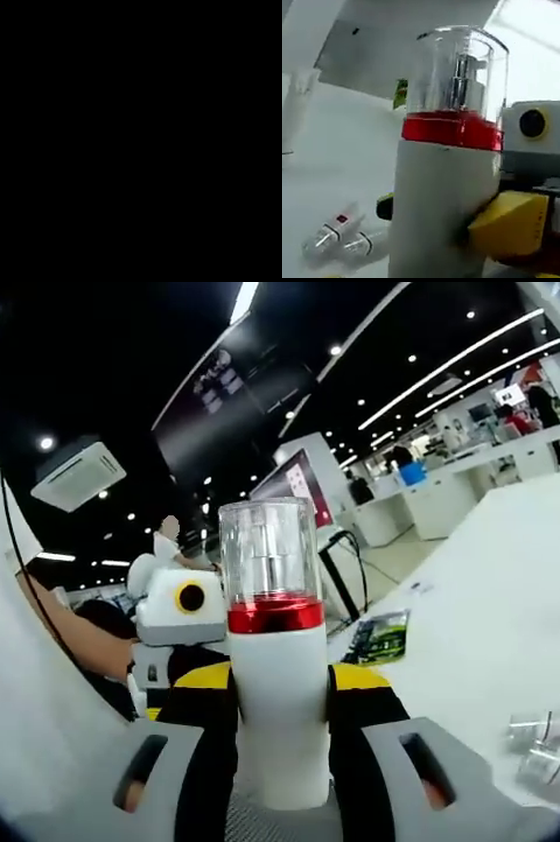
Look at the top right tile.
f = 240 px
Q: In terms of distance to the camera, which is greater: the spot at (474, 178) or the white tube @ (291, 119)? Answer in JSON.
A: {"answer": "white tube @ (291, 119)"}
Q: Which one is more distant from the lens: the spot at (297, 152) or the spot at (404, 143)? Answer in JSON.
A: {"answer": "spot at (297, 152)"}
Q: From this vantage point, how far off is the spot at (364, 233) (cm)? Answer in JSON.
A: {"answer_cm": 30.2}
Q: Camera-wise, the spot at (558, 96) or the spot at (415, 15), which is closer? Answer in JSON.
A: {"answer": "spot at (558, 96)"}
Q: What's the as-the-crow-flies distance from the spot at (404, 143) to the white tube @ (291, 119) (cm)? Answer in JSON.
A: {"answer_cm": 33.2}
